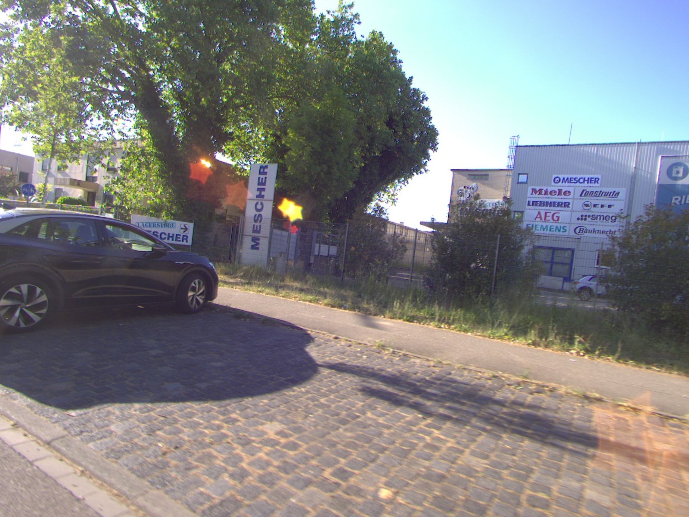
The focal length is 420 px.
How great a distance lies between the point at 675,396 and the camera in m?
5.49

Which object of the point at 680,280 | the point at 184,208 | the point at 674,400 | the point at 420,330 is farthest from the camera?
the point at 184,208

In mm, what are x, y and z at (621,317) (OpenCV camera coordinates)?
(5975, 1224, 9027)

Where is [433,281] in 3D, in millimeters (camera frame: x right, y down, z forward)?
(2877, 701, 13629)

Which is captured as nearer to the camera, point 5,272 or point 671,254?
point 5,272

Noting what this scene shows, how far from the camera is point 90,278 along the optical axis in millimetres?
6303

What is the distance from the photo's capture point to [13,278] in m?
5.58

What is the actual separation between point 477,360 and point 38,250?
6.31m

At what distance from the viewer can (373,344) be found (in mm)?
6797

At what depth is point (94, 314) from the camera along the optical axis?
23.7 ft

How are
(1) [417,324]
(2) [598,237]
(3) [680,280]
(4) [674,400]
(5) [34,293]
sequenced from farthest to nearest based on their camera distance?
1. (2) [598,237]
2. (3) [680,280]
3. (1) [417,324]
4. (5) [34,293]
5. (4) [674,400]

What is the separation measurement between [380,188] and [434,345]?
3566cm

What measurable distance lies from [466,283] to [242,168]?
21.3 metres

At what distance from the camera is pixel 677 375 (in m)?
6.65

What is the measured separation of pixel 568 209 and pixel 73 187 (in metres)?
39.0

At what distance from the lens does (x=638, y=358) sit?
25.8 ft

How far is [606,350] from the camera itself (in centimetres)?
777

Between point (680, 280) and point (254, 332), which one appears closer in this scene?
point (254, 332)

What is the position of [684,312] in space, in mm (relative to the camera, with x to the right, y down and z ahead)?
(7882, 1204, 9660)

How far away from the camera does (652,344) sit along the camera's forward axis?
875cm

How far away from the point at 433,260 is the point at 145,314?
27.3 ft

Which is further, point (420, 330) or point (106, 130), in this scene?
point (106, 130)

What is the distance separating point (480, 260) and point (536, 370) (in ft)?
21.1
